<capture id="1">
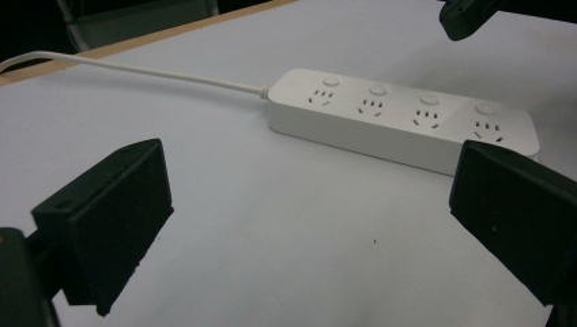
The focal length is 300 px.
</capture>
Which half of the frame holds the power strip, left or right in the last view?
right

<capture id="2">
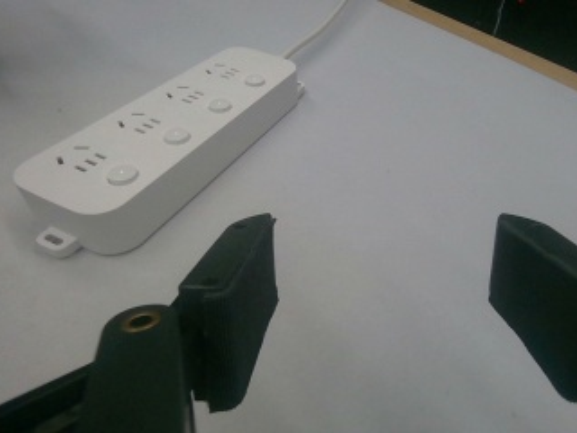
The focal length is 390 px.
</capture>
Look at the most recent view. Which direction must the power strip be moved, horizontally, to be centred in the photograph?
right

